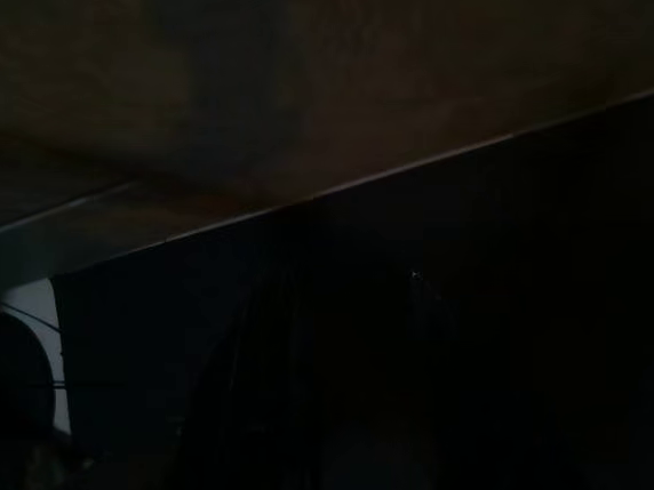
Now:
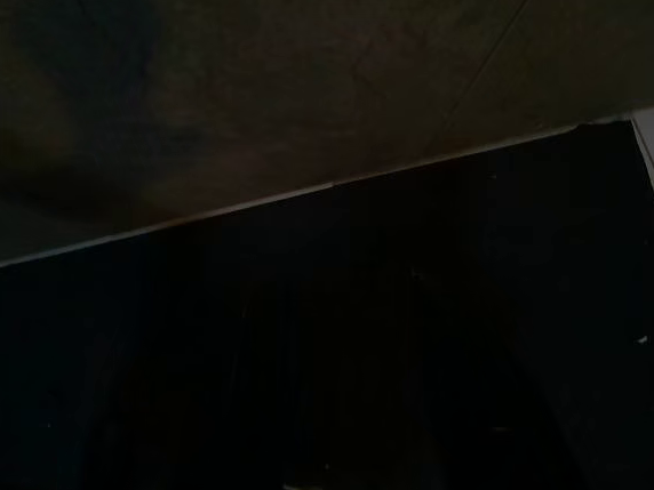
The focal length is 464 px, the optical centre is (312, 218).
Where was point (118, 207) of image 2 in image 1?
[300, 176]
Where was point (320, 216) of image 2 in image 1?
[499, 171]
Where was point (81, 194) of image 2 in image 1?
[271, 167]
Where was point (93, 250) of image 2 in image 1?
[270, 216]
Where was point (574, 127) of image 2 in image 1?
out of view
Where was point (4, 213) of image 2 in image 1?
[205, 188]
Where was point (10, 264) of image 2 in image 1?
[202, 231]
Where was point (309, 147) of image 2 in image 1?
[504, 98]
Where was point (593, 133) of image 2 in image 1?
out of view
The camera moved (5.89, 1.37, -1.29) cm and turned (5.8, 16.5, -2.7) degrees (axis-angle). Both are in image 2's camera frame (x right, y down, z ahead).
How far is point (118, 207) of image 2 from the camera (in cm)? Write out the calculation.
Match in image 1: (300, 176)
Lens distortion: small
Without the rotation = (300, 176) rotated by (-5.8, -16.5, 2.7) degrees = (163, 219)
Parallax in x = 163 − 118 = 45 px
Pixels from centre = 163 − 312 = -149 px
Depth = (focal length × move right − pixels from centre × move ahead) ÷ parallax = (464 × 5.89 − (-149) × (-1.29)) ÷ 45 = (2732.96 − 192.21) ÷ 45 = 2540.75 ÷ 45 = 56.5 cm
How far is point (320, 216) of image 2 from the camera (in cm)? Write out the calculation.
Match in image 1: (499, 171)
Lens distortion: small
Without the rotation = (499, 171) rotated by (-5.8, -16.5, 2.7) degrees = (357, 225)
Parallax in x = 357 − 320 = 37 px
Pixels from centre = 357 − 312 = 45 px
Depth = (focal length × move right − pixels from centre × move ahead) ÷ parallax = (464 × 5.89 − 45 × (-1.29)) ÷ 37 = (2732.96 − (-58.05)) ÷ 37 = 2791.01 ÷ 37 = 75.4 cm
